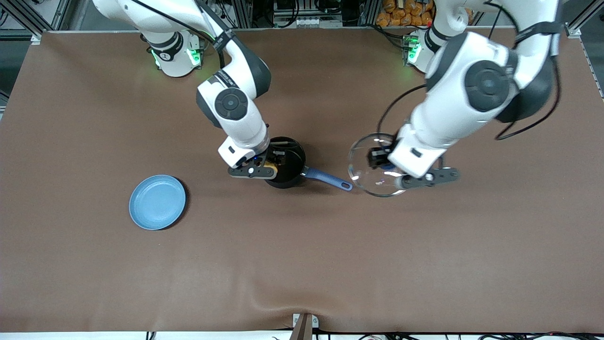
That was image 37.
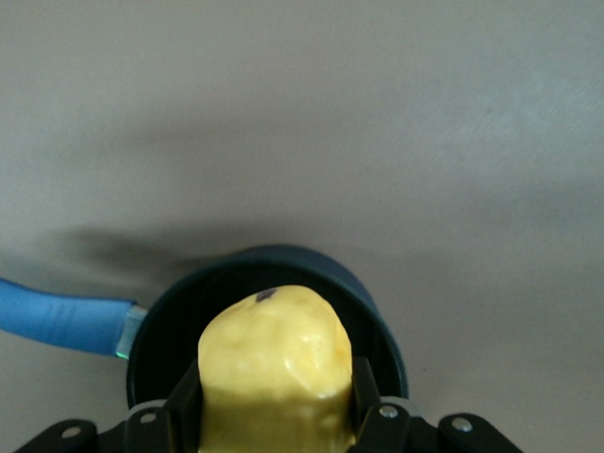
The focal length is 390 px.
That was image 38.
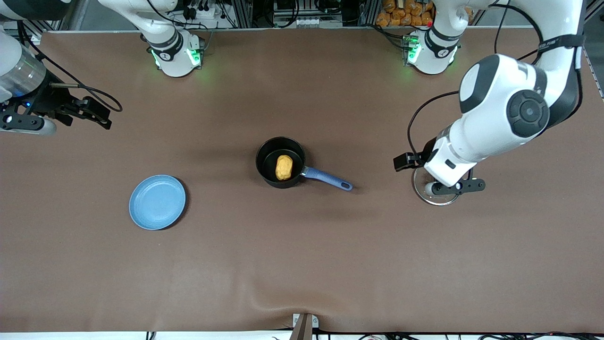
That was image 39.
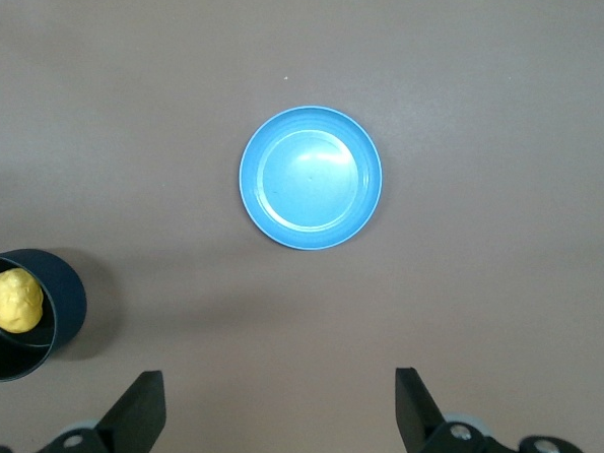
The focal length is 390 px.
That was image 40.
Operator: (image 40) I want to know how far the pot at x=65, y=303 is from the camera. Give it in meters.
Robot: 0.528 m
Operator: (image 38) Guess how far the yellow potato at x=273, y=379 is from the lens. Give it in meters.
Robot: 0.122 m
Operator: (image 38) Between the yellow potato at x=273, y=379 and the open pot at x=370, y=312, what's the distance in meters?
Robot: 0.102 m
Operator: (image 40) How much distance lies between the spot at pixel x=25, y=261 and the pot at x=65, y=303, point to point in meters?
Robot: 0.074 m
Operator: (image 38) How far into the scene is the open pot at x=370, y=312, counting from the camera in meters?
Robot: 0.213 m
